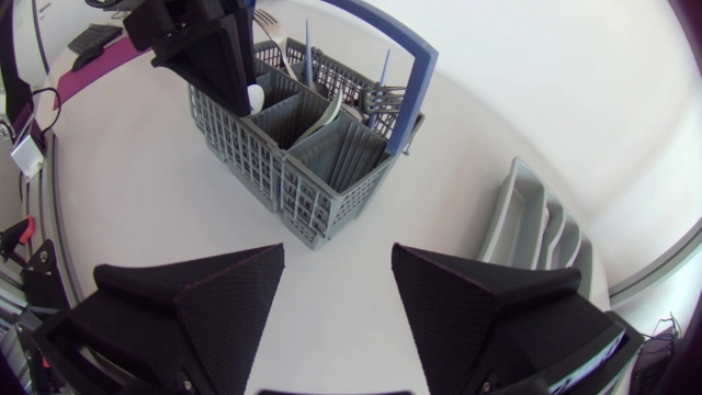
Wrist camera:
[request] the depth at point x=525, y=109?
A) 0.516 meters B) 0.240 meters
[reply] A
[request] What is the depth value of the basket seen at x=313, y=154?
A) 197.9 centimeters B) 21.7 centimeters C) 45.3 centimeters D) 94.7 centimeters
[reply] B
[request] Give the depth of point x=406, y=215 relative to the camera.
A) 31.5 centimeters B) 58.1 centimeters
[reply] A
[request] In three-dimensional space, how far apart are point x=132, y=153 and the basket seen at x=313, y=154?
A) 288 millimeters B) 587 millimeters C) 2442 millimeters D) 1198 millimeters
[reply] A
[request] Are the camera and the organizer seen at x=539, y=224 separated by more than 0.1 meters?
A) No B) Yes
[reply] B
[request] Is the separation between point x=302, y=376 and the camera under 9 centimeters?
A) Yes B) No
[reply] B
